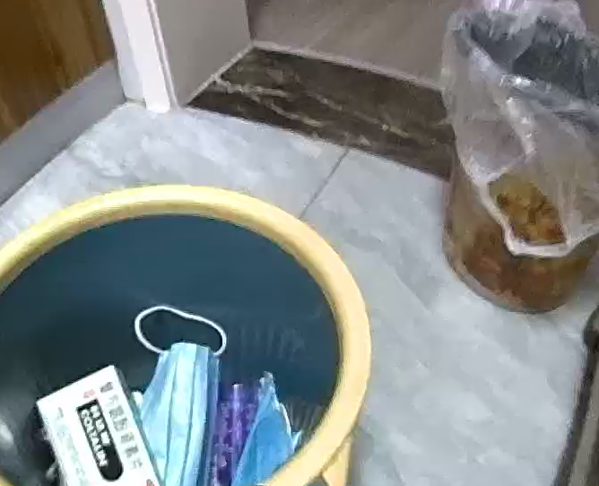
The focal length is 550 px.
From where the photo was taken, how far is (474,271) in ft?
2.167

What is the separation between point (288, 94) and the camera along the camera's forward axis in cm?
100.1

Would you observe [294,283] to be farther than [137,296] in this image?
No

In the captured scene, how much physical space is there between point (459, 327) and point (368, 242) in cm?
16.7

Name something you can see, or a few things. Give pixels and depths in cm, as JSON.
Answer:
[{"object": "purple spray bottle", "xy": [229, 426], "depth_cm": 41.5}, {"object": "bag-lined food-waste bin", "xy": [538, 166], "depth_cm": 48.0}, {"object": "white medicine box", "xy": [103, 444], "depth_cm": 36.4}, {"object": "blue face mask", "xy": [184, 408], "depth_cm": 39.4}]

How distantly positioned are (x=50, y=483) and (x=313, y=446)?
22.6cm

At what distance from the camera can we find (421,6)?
1.380 metres

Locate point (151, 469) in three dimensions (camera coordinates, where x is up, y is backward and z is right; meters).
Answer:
(-0.160, -0.357, -0.102)

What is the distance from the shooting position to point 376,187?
0.815 metres

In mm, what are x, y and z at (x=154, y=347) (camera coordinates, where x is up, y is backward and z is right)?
(-85, -435, -118)

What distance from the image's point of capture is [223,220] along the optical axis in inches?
15.24

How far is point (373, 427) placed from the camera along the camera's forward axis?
21.49 inches

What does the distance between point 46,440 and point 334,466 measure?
24.7 cm

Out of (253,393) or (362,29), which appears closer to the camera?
(253,393)

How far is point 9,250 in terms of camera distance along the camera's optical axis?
0.339m

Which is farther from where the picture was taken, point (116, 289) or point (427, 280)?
point (427, 280)

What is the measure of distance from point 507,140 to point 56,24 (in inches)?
26.72

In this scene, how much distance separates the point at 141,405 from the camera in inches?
15.67
